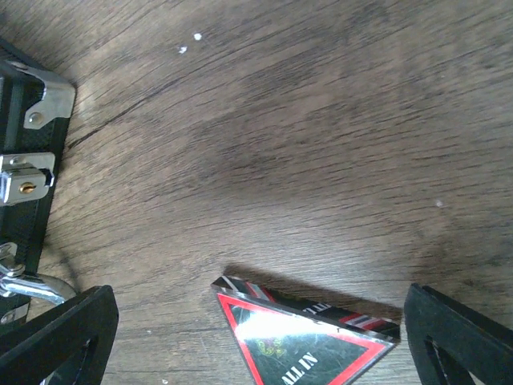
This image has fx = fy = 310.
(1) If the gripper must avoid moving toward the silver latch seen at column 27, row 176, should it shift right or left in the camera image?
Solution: Right.
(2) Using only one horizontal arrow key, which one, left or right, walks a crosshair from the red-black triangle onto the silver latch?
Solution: Left.
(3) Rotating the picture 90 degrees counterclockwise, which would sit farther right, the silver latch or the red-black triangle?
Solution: The red-black triangle.
